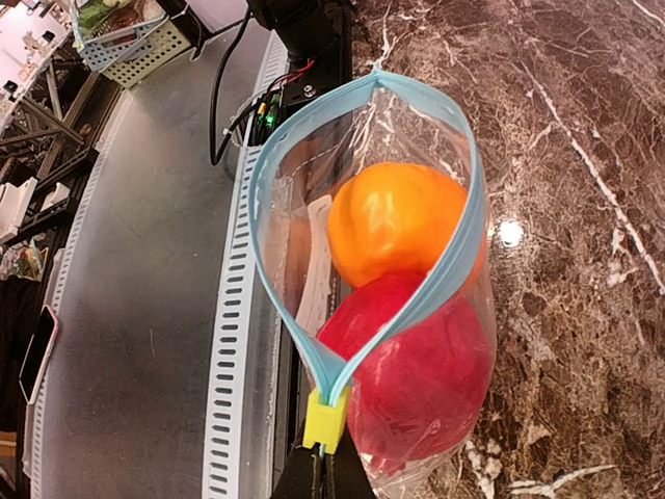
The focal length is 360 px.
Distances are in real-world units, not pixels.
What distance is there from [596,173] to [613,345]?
5.18 inches

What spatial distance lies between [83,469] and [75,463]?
22 millimetres

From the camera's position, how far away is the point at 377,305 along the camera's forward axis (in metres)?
0.127

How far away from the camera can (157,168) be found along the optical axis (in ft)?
1.454

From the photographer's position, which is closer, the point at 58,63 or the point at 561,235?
the point at 561,235

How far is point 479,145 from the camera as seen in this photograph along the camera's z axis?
26.7 cm

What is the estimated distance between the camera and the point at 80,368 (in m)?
0.363

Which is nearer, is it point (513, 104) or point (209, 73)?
point (513, 104)

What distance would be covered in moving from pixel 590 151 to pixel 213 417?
0.379 m

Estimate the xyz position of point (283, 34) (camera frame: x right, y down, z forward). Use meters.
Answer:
(-0.045, -0.244, 0.353)

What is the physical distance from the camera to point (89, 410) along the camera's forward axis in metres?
0.331

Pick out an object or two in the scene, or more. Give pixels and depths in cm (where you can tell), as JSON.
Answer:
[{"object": "orange fruit", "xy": [395, 222], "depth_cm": 14.3}, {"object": "zip-top bag", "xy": [286, 261]}, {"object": "red fruit", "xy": [416, 375], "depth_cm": 11.3}]

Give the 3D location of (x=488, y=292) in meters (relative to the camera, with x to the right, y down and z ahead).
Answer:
(0.111, 0.028, 0.220)

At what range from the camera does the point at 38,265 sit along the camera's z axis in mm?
950

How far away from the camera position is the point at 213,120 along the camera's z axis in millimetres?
415

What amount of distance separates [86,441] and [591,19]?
2.500 feet

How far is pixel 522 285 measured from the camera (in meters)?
0.215

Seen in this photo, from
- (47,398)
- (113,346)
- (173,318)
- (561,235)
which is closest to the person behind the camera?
(561,235)
